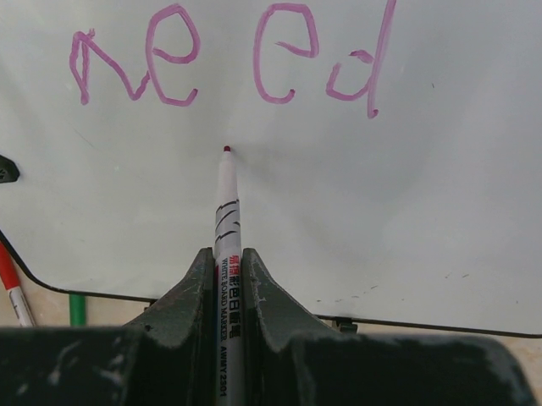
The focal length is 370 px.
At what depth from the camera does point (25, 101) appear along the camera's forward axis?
0.526 feet

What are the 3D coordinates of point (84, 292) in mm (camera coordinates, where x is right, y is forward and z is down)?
(-153, 287, 73)

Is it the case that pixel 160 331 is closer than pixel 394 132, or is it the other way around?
pixel 160 331

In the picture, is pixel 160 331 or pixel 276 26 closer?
pixel 160 331

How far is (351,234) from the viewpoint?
215 mm

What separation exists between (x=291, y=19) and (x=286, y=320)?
104 millimetres

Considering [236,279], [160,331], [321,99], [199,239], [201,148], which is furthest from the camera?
[199,239]

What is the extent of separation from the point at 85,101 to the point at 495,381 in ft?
0.57

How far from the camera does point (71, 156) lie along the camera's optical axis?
18.2 centimetres

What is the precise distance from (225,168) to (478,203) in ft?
0.42

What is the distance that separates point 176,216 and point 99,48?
101mm

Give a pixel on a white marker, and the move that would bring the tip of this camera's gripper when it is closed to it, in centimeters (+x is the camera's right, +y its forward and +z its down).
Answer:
[228, 212], offset (-0.1, -0.5, -1.8)

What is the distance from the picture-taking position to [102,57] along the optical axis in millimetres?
143

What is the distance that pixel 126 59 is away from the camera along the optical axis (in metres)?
0.14

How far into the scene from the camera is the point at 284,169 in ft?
0.60

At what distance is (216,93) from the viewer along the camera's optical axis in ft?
0.50

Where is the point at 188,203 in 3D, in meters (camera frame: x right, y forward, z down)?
(-0.047, 0.204, 0.000)

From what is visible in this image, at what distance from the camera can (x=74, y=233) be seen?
230 millimetres
